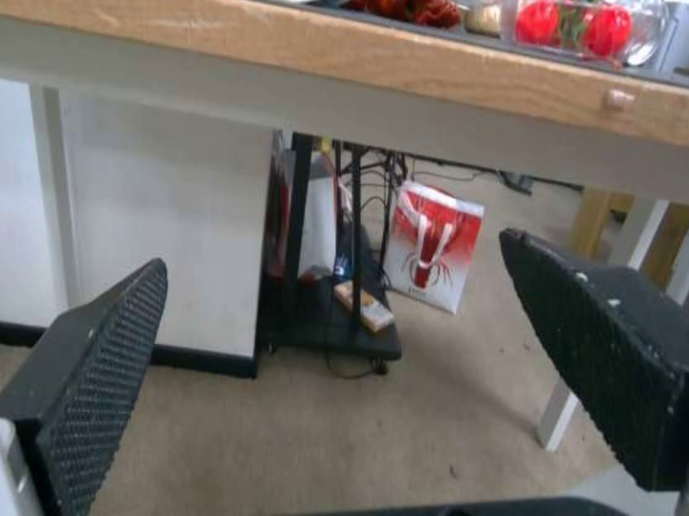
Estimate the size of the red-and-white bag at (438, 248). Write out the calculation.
Real size ≈ 28.4 cm
Opposite edges: (389, 234), (471, 258)
Apparent size = √((471 − 389)² + (258 − 234)²) = 85 px
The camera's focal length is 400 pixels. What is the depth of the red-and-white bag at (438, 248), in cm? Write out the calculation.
Depth = focal length × real size / apparent size = 400 × 28.4 / 85 = 133.6 cm
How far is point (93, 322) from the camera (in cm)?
8.2
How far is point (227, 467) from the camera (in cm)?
84.2
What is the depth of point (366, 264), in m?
1.440
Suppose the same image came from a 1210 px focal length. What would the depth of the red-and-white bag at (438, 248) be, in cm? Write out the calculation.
Depth = focal length × real size / apparent size = 1210 × 28.4 / 85 = 404.3 cm
